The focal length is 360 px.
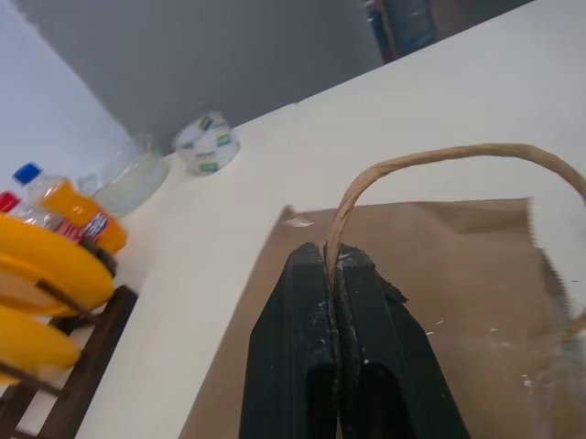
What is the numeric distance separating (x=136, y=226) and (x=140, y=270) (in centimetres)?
11.9

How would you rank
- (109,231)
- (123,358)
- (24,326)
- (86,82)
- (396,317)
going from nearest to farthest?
1. (396,317)
2. (24,326)
3. (123,358)
4. (109,231)
5. (86,82)

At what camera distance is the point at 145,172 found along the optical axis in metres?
0.588

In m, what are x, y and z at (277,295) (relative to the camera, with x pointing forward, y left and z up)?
(0.073, 0.003, -0.015)

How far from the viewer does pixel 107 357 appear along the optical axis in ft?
1.164

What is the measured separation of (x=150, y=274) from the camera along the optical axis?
0.429 metres

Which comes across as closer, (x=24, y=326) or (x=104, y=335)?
(x=24, y=326)

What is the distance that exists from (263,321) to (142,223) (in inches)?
20.32

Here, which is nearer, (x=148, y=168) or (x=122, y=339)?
(x=122, y=339)

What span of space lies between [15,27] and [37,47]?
0.037m

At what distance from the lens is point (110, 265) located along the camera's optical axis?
0.467 metres

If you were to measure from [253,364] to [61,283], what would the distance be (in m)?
0.340

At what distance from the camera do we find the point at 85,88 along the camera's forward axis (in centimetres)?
70.3

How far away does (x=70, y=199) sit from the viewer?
0.457 metres

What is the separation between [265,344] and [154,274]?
0.396 m

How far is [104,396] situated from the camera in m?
0.325

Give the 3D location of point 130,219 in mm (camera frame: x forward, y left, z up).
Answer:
(569, 256, 4)

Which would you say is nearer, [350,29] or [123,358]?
[123,358]

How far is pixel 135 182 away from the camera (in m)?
0.577

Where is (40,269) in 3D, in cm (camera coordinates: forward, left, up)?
(31.4, 22.0, -4.1)

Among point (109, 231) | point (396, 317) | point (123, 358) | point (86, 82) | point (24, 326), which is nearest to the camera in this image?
point (396, 317)

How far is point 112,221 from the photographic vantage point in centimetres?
50.2

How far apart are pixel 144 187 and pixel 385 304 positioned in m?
0.583
